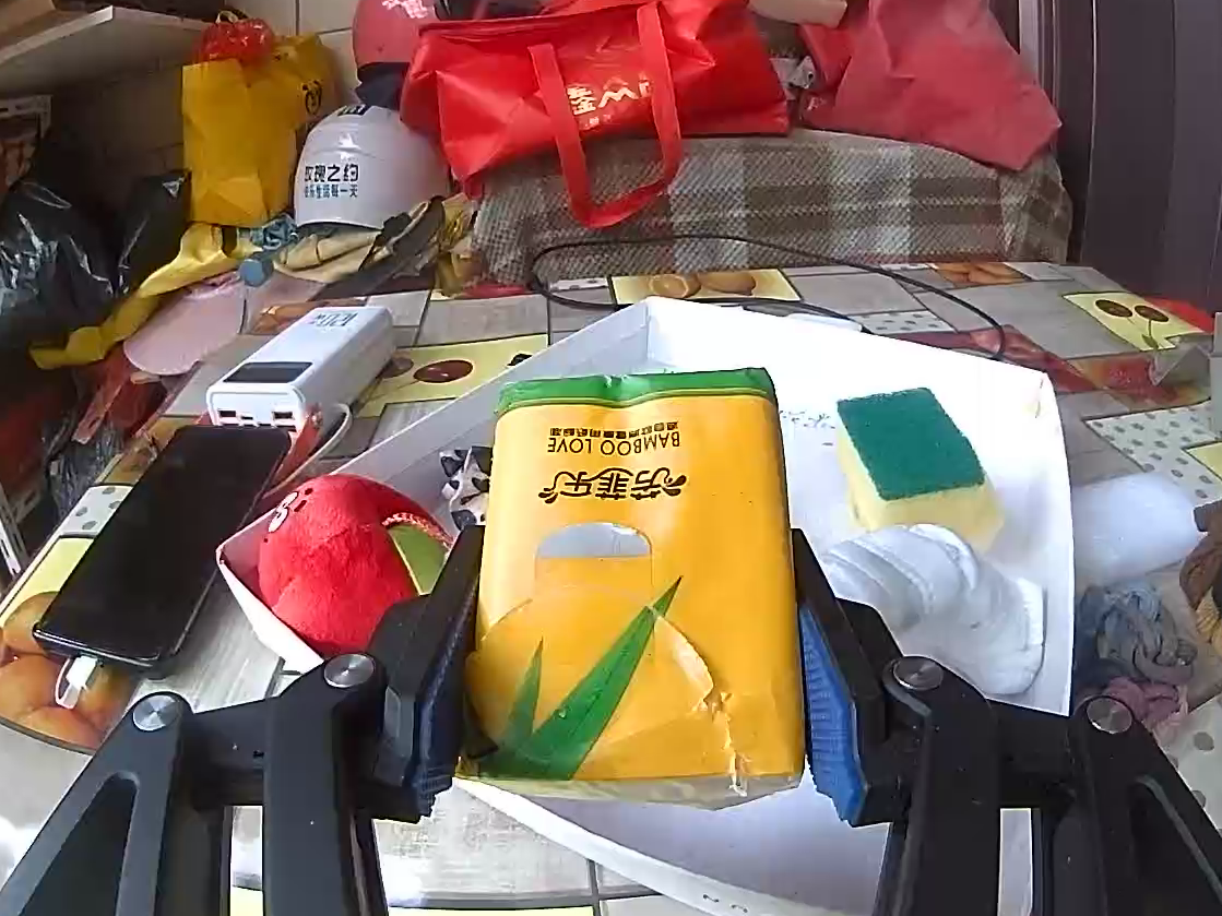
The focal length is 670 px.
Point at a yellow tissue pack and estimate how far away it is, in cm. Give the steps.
Position in the image: (639, 578)
Opposite edges: (479, 593), (794, 585)
Apparent span = √((794 - 479)² + (593 - 585)²) = 315 px
True span ≈ 4.6 cm
Distance from the camera = focal length × true span / apparent span = 670 × 4.6 / 315 = 9.8 cm
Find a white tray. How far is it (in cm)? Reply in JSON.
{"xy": [1054, 545], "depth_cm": 20.0}
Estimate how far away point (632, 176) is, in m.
0.669
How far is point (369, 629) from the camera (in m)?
0.165
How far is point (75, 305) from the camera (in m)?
0.633
